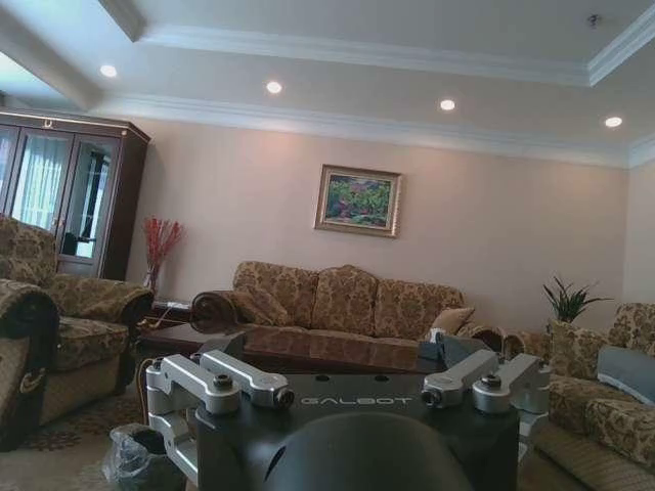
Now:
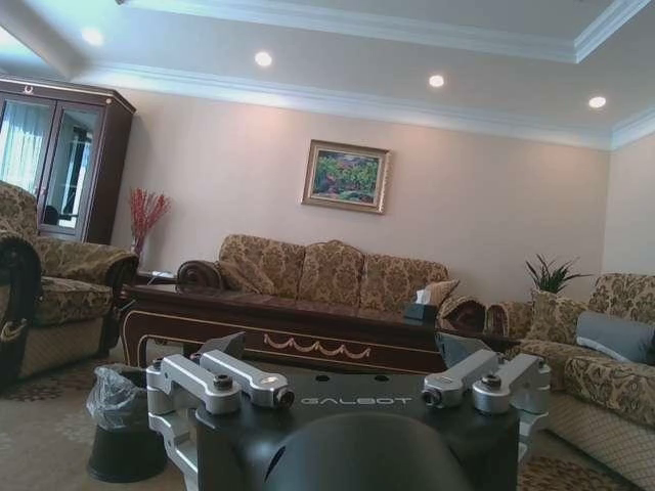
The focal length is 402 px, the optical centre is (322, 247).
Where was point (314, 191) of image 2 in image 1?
[327, 216]
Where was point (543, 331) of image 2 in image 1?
[563, 366]
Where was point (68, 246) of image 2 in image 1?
[85, 284]
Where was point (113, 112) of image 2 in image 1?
[128, 143]
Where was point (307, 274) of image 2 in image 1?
[320, 301]
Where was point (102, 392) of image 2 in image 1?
[117, 457]
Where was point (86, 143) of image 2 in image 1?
[102, 174]
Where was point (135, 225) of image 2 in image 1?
[150, 253]
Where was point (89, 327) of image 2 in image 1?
[106, 366]
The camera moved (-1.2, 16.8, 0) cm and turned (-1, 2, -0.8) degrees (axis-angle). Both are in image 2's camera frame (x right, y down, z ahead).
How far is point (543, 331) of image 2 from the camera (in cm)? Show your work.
Same point in image 1: (563, 366)
Lens distortion: small
Without the rotation = (563, 366) rotated by (1, -2, 0.8) degrees = (542, 359)
Parallax in y = 359 - 331 = 28 px
Pixels from centre = 359 - 247 = 112 px
Depth = (focal length * move down - pixels from centre * move ahead) / parallax = (402 * 16.8 - 112 * 0) / 28 = (6753.6 - 0) / 28 = 6753.6 / 28 = 241.2 cm
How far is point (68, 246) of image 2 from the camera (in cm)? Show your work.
Same point in image 1: (85, 284)
Lens distortion: small
Without the rotation = (85, 284) rotated by (1, -2, 0.8) degrees = (66, 274)
Parallax in y = 274 - 246 = 28 px
Pixels from centre = 274 - 247 = 27 px
Depth = (focal length * move down - pixels from centre * move ahead) / parallax = (402 * 16.8 - 27 * 0) / 28 = (6753.6 - 0) / 28 = 6753.6 / 28 = 241.2 cm
